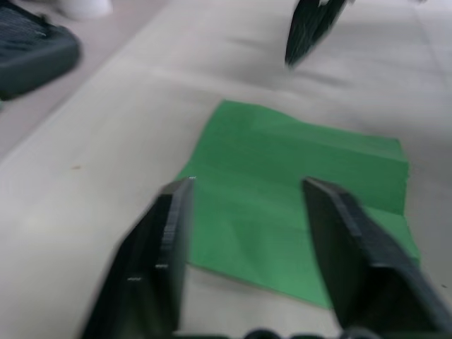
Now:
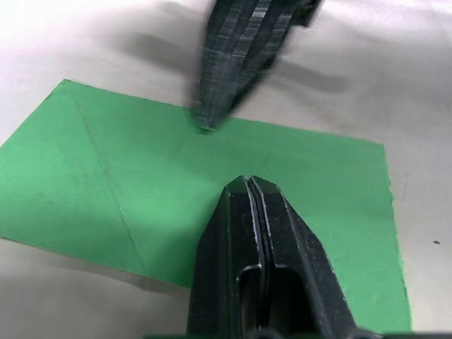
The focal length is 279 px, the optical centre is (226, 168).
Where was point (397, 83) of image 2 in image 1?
[418, 163]
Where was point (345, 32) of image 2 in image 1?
[377, 119]
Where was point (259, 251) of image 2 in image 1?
on the gripper
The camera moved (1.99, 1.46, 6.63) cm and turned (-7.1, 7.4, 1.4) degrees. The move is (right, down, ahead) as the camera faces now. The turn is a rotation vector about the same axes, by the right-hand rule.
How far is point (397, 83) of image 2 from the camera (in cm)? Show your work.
Match in image 1: (418, 163)
Lens distortion: small
With the camera's turn undone = (418, 163) rotated by (7.1, -7.4, -1.4) degrees = (370, 126)
Shift in y = 126 − 83 = 43 px
Pixels from centre = 126 − 168 = -42 px
Depth = (focal length × move down − pixels from centre × move ahead) / shift = (279 × 1.46 − (-42) × 6.63) / 43 = (407.34 − (-278.46)) / 43 = 685.8 / 43 = 15.9 cm
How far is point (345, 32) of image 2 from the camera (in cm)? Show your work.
Match in image 1: (377, 119)
Lens distortion: small
With the camera's turn undone = (377, 119) rotated by (7.1, -7.4, -1.4) degrees = (335, 83)
Shift in y = 83 − 32 = 51 px
Pixels from centre = 83 − 168 = -85 px
Depth = (focal length × move down − pixels from centre × move ahead) / shift = (279 × 1.46 − (-85) × 6.63) / 51 = (407.34 − (-563.55)) / 51 = 970.89 / 51 = 19.0 cm
